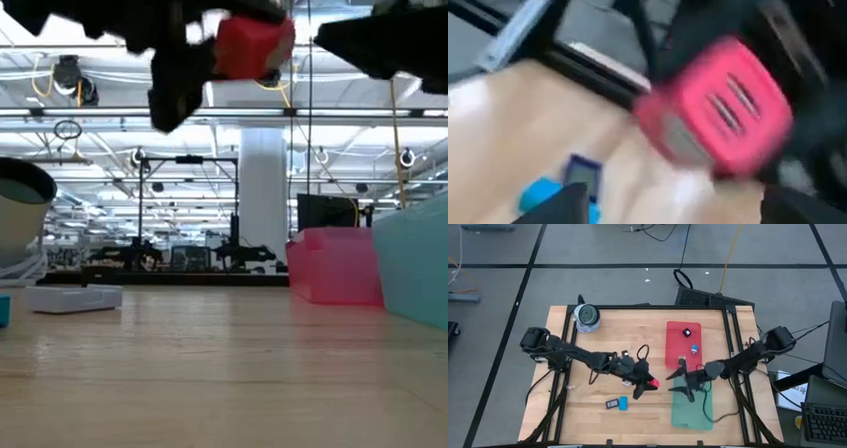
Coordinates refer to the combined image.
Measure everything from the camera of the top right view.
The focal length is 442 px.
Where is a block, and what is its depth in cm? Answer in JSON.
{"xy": [718, 109], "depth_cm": 13.7}
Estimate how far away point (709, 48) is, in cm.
14.7
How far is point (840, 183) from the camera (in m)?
0.216
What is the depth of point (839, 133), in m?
0.171
